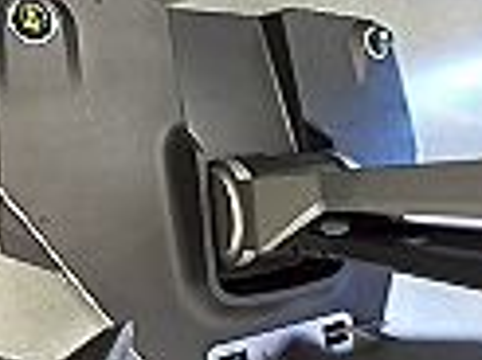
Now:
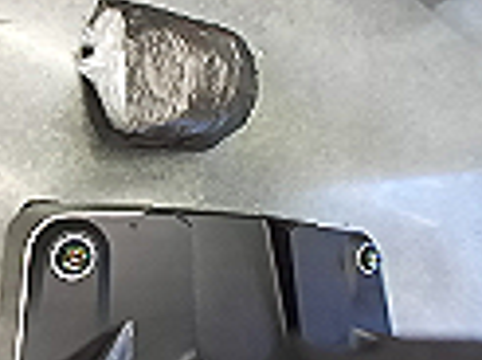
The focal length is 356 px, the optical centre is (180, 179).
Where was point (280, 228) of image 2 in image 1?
[271, 17]
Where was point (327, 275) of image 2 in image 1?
[329, 60]
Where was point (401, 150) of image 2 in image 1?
out of view
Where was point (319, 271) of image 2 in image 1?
[320, 56]
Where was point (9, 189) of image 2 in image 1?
out of view
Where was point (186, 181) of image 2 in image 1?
hidden
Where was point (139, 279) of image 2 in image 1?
[110, 50]
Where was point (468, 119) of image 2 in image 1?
out of view
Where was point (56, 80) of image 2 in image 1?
out of view
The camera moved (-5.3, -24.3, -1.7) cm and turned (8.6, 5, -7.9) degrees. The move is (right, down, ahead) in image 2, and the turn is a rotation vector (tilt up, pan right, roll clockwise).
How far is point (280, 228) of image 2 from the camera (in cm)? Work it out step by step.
In image 1: (271, 17)
Lens distortion: small
Without the rotation = (271, 17) rotated by (-8.6, -5, 7.9) degrees = (251, 91)
Shift in y = 91 - 228 = -137 px
Pixels from centre = 91 - 179 = -88 px
Depth = (focal length · move down - pixels from centre · move ahead) / shift = (356 · (-24.3) - (-88) · (-1.7)) / (-137) = (-8650.8 - 149.6) / (-137) = -8800.4 / (-137) = 64.2 cm
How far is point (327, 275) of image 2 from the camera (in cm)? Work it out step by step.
In image 1: (329, 60)
Lens distortion: small
Without the rotation = (329, 60) rotated by (-8.6, -5, 7.9) degrees = (300, 138)
Shift in y = 138 - 275 = -137 px
Pixels from centre = 138 - 179 = -41 px
Depth = (focal length · move down - pixels from centre · move ahead) / shift = (356 · (-24.3) - (-41) · (-1.7)) / (-137) = (-8650.8 - 69.7) / (-137) = -8720.5 / (-137) = 63.7 cm
